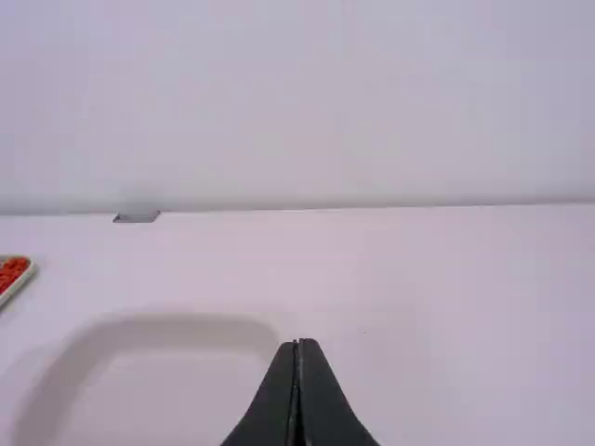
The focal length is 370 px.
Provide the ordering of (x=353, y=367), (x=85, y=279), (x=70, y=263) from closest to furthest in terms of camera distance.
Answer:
(x=353, y=367)
(x=85, y=279)
(x=70, y=263)

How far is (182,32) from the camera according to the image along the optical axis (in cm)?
47.7

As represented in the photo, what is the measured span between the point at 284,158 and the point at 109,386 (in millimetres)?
379

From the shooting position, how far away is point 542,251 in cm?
47.0

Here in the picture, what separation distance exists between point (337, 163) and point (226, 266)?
9.40 inches

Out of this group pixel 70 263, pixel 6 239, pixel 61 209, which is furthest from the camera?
pixel 61 209

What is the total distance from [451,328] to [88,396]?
331mm

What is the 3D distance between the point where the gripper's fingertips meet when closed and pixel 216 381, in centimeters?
24.4

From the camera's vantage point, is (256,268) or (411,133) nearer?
(256,268)

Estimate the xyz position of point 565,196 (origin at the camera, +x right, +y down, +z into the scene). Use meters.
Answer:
(0.447, -0.052, 0.605)

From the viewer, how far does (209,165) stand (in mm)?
565

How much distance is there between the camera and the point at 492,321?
365 mm

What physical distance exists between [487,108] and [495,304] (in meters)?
0.304

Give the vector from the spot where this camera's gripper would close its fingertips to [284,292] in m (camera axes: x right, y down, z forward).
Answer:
(-0.017, 0.038, 0.314)

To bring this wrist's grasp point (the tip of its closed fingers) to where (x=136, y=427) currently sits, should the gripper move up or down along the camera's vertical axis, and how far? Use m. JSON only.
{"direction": "down", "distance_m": 0.117}

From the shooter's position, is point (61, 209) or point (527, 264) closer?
point (527, 264)

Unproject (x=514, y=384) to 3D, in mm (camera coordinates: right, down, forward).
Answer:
(182, 132, 304)

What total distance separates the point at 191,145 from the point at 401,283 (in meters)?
0.361

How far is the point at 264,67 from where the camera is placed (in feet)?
1.637

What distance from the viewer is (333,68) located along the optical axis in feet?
1.646

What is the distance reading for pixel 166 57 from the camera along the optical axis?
0.490 meters

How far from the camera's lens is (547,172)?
583 mm

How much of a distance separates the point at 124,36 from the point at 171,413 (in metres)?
0.462

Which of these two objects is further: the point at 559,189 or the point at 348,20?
the point at 559,189

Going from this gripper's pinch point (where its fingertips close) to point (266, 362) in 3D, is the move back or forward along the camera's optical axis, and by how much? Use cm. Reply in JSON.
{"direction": "forward", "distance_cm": 22.3}

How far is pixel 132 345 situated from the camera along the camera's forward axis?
0.329 m

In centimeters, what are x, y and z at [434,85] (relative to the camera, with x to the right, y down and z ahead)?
(19.3, -20.1, 51.5)
